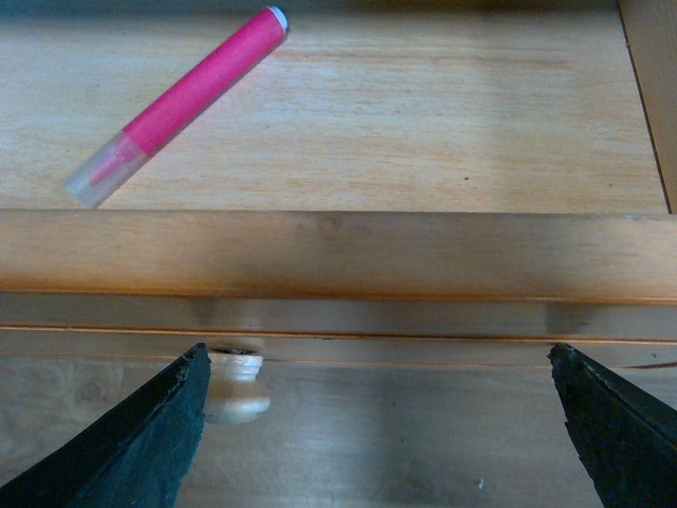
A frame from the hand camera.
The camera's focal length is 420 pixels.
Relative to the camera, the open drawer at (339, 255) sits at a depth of 2.9 in.
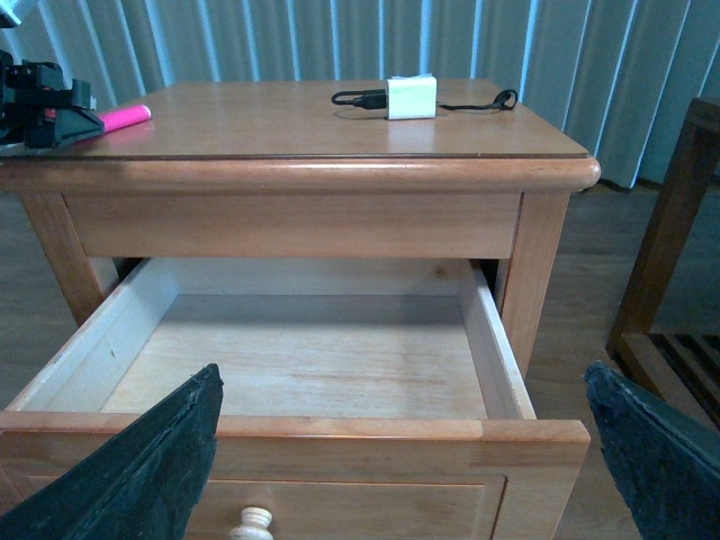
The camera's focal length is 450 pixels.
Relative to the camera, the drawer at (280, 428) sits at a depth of 9.4 in.
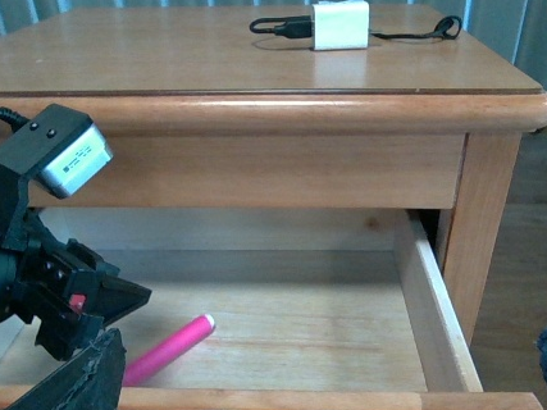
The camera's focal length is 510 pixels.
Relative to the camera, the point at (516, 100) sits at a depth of 12.9 in.
